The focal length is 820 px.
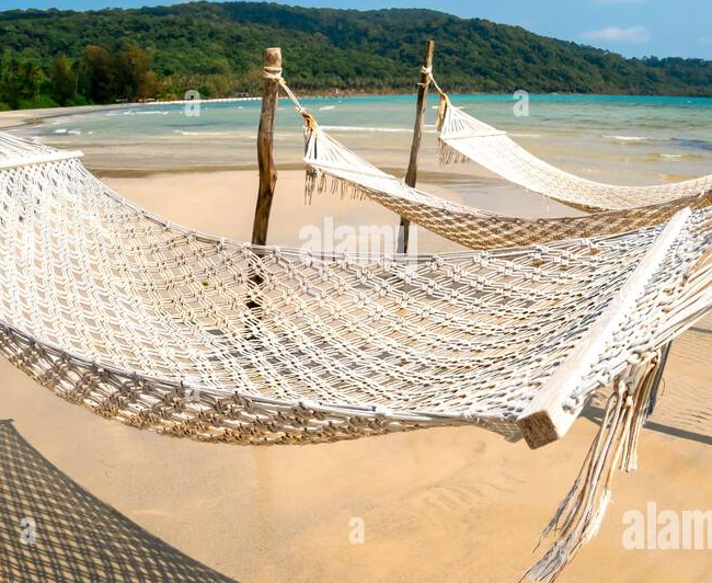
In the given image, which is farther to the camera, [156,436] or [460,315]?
[156,436]

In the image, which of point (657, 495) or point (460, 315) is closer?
point (460, 315)

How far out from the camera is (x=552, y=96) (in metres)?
52.7

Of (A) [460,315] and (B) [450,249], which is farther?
(B) [450,249]

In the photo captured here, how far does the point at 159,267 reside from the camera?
2782 millimetres

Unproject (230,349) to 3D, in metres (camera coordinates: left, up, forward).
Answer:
(0.33, -0.15, 2.15)

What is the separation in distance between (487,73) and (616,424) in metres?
44.6

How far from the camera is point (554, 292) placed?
1.90 m

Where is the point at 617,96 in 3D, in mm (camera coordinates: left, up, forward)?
(-17456, 12991, 54941)

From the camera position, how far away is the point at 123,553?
2.48 meters

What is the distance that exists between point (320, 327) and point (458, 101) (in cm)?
3497

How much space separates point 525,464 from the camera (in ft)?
10.1

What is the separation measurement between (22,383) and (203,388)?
2.50 metres

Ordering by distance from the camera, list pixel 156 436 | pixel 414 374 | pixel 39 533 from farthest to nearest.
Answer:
pixel 156 436, pixel 39 533, pixel 414 374

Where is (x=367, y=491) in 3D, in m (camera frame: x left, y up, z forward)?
(-0.04, -0.70, 2.88)

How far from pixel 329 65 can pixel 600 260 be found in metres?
40.3

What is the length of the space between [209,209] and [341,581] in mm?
5872

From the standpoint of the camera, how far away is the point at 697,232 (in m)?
1.76

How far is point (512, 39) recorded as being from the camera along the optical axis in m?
45.9

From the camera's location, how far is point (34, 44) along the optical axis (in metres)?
44.0

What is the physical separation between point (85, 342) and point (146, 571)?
738 mm

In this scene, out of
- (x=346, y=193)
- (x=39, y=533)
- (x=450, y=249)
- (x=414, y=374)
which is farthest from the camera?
(x=450, y=249)

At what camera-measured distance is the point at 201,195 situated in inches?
340
